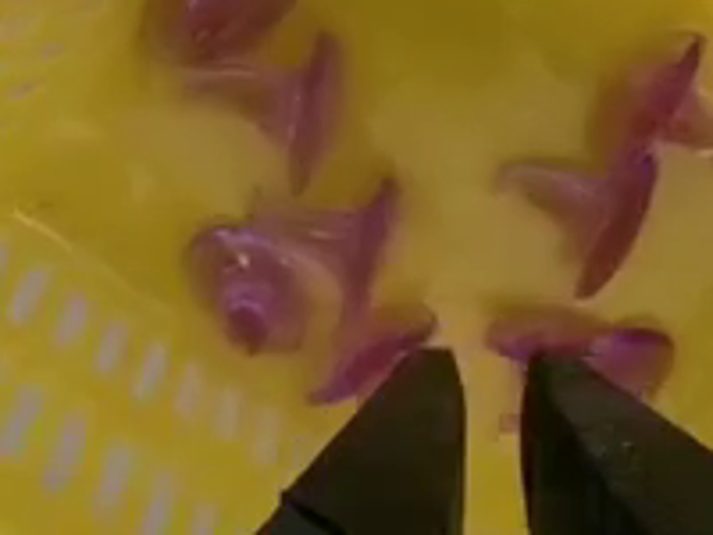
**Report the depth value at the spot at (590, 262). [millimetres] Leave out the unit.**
182

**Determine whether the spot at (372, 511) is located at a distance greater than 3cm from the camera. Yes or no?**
Yes

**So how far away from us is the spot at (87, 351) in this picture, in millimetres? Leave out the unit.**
168

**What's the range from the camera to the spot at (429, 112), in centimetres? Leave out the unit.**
17.3

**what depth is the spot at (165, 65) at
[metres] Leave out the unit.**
0.169

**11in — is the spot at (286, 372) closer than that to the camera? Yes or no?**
Yes

